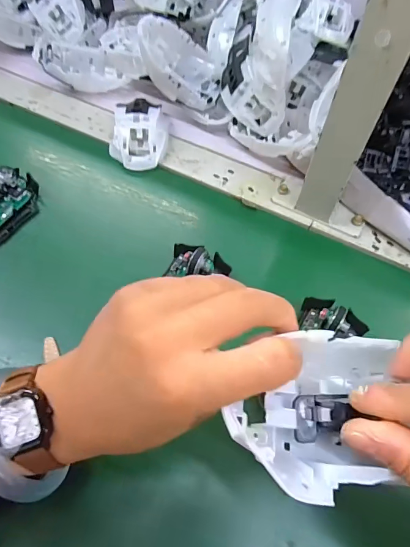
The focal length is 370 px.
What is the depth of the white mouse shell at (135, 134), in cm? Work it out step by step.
Edges: (138, 98), (138, 171)
Actual size: about 8.2 cm
Size in pixels = 171 - 98 = 73 px
Depth = focal length * actual size / size in pixels = 370 * 8.2 / 73 = 41.6 cm
